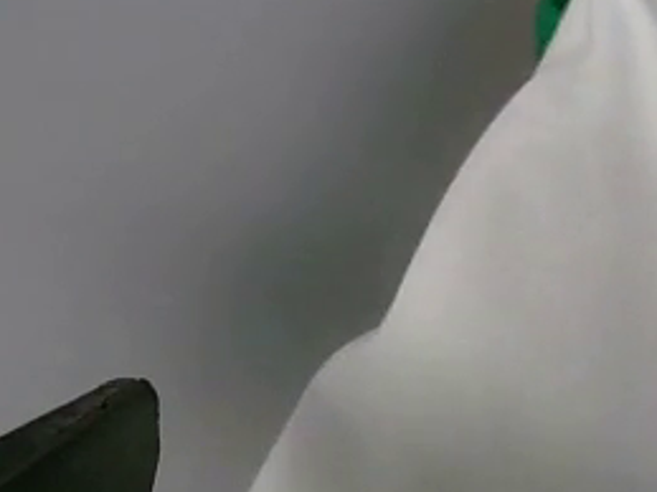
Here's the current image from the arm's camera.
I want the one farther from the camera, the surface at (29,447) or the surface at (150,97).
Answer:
the surface at (150,97)
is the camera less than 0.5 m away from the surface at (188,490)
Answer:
yes
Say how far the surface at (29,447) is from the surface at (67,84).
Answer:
approx. 0.078 m
